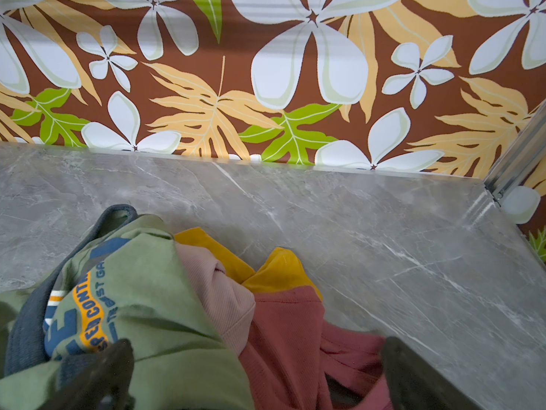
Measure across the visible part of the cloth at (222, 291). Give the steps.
Real span ≈ 8.1 cm
Opposite edges: (194, 246), (248, 333)
Apparent span = √((248 - 194)² + (333 - 246)²) = 102 px
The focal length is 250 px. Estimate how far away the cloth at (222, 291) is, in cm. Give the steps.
Depth = focal length × real span / apparent span = 250 × 8.1 / 102 = 19.9 cm
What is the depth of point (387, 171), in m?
0.49
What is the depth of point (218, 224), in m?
0.39
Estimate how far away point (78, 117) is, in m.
0.52
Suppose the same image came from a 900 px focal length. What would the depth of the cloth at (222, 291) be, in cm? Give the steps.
Depth = focal length × real span / apparent span = 900 × 8.1 / 102 = 71.5 cm
